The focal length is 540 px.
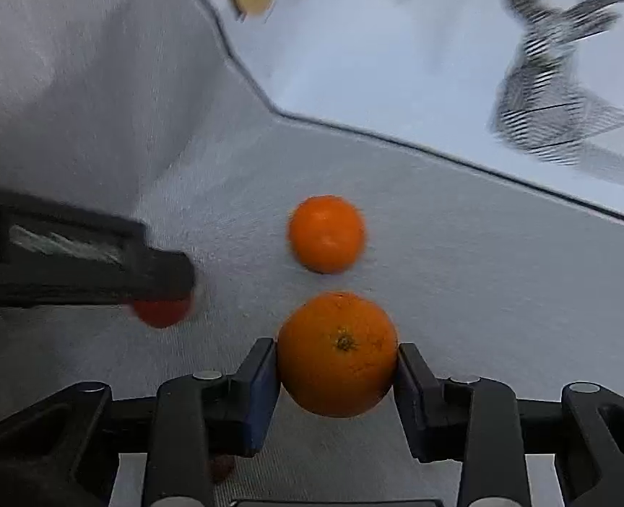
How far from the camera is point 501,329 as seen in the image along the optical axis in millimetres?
232

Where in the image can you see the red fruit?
(160, 311)

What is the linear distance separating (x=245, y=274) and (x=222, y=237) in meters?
0.028

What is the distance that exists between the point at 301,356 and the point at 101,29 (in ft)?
0.666

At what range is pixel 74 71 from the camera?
0.231 m

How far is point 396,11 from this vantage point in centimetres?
36.4

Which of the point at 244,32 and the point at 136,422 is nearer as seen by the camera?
the point at 136,422

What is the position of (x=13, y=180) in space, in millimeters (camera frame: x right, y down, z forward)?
(-139, -32, 222)

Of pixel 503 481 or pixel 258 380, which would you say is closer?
pixel 503 481

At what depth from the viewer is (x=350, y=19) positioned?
0.366m

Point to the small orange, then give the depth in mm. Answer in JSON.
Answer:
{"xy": [326, 233], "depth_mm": 247}

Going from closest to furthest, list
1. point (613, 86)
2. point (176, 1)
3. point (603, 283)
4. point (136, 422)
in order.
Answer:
point (136, 422)
point (603, 283)
point (176, 1)
point (613, 86)

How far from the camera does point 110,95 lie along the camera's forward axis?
255 millimetres

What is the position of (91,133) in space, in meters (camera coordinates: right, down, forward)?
(-0.112, -0.059, 0.253)

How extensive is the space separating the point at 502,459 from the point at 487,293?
0.183 m

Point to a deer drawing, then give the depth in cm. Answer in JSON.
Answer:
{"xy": [567, 48], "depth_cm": 30.5}

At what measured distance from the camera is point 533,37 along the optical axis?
1.035ft

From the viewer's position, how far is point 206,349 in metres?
0.246

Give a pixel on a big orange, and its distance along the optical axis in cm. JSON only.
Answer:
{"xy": [337, 354], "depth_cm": 12.8}

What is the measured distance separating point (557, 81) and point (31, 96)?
11.86 inches

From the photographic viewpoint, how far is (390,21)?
36.3 centimetres
